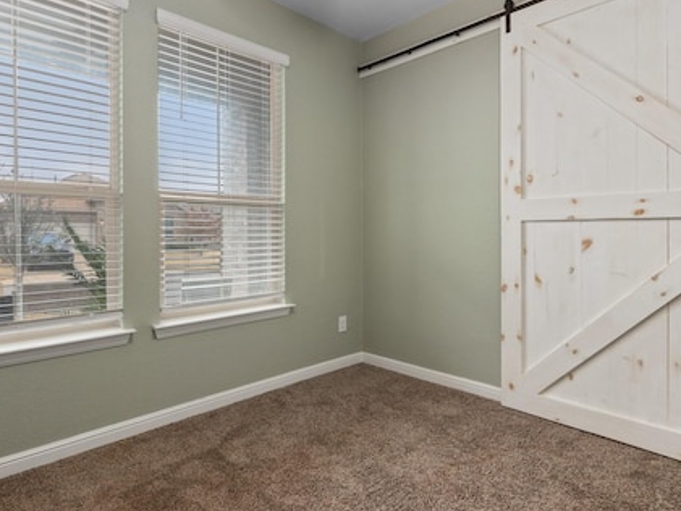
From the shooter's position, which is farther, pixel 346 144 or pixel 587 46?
pixel 346 144

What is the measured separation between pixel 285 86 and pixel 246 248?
1.16 meters

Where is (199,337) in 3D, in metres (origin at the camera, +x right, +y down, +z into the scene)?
(-0.85, 0.49, 2.69)

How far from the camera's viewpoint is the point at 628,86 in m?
2.17

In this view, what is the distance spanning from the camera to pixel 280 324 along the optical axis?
3109mm

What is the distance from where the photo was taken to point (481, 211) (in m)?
2.84

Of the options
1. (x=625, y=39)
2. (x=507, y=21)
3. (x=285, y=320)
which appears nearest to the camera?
(x=625, y=39)

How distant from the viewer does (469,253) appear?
292cm

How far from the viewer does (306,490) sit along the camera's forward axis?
1912 mm

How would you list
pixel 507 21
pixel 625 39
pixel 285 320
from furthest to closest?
pixel 285 320 > pixel 507 21 > pixel 625 39

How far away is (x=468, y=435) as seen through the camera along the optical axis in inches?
94.0

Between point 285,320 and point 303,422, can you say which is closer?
point 303,422

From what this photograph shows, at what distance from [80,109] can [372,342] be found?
2564 millimetres

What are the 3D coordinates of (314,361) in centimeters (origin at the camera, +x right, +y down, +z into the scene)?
(-19, 79, 333)

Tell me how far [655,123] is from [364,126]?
201 centimetres

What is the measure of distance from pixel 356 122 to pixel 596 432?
2.64 metres

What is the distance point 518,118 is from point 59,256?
2.60 m

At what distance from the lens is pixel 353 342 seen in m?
3.62

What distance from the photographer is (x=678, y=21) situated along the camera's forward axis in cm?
202

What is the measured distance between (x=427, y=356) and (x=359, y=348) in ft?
2.13

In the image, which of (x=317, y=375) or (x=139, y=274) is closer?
(x=139, y=274)

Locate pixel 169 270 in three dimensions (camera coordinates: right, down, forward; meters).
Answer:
(-1.00, 0.08, 2.56)

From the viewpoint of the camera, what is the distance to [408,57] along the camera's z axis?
3.16 metres
